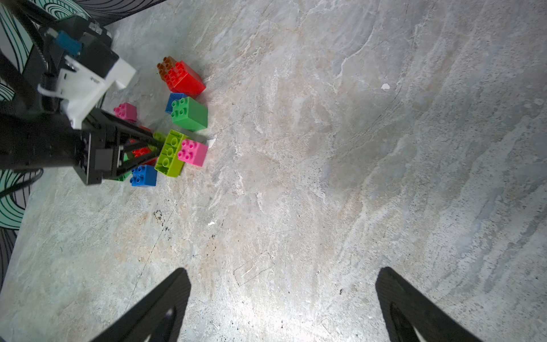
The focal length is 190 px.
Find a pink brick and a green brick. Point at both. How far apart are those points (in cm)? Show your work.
Pink brick: at (192, 152), depth ≈ 28.0 cm
Green brick: at (189, 115), depth ≈ 27.8 cm
Difference across the image ≈ 5.0 cm
Depth difference = 28.0 - 27.8 = 0.2 cm
Total distance = sqrt(difference across the image^2 + depth difference^2) = sqrt(5.0^2 + 0.2^2) = 5.0 cm
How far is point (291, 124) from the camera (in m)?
0.256
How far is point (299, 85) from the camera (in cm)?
26.3
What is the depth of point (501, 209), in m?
0.169
